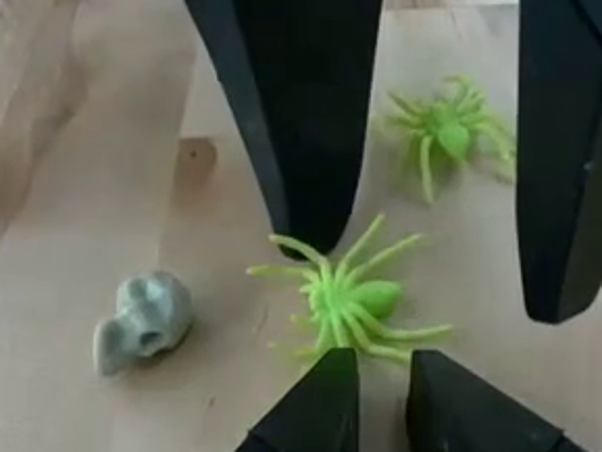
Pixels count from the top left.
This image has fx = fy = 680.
the spot at [217, 217] distance from lens - 13.6 centimetres
the spot at [34, 76] depth from viewpoint - 17.0 centimetres
depth reading for the spot at [53, 226] - 13.9 centimetres
shallower of the spot at [90, 257] and the spot at [538, 230] - the spot at [538, 230]
depth of the spot at [213, 169] - 14.5 centimetres
the spot at [46, 226] z distance from camera - 13.9 centimetres
